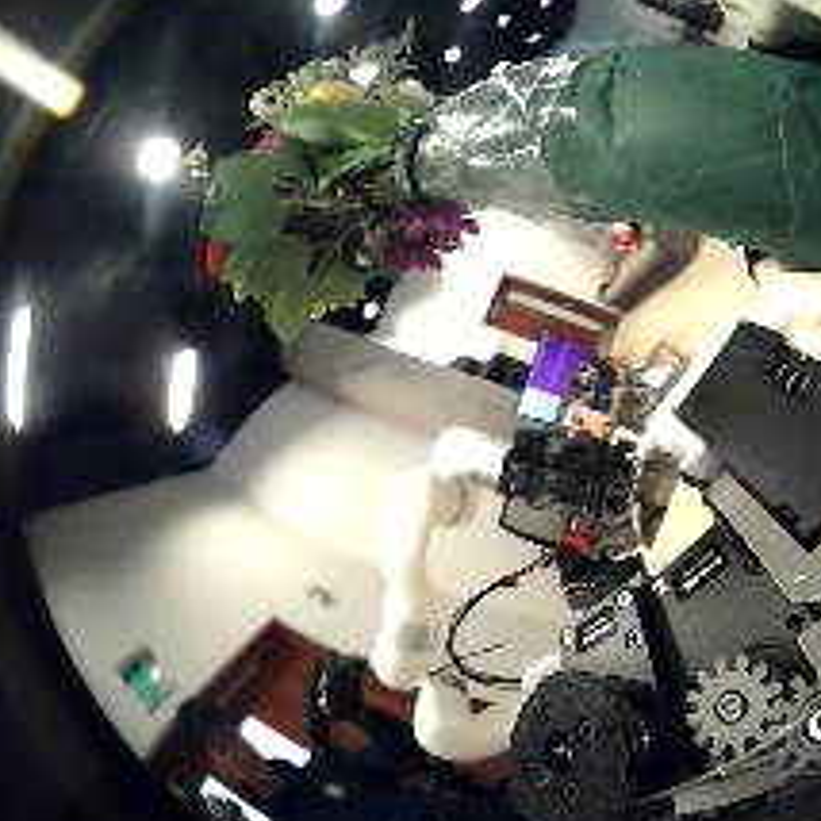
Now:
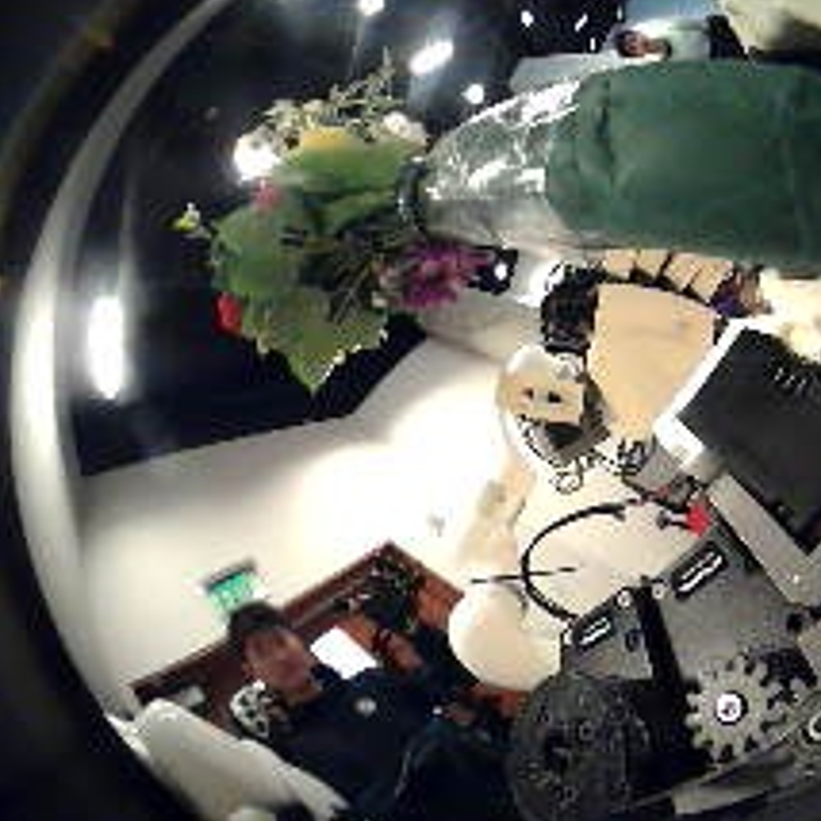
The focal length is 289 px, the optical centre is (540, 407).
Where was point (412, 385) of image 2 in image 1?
[276, 436]
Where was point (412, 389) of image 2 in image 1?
[277, 440]
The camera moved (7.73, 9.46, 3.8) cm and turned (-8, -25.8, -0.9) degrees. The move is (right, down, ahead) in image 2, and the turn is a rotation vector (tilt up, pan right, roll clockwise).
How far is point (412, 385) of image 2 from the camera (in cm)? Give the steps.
Match in image 1: (276, 436)
Lens distortion: too large to triangulate
Depth ≈ 288.8 cm
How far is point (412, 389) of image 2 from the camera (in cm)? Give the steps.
Match in image 1: (277, 440)
Lens distortion: too large to triangulate
Depth ≈ 285.7 cm
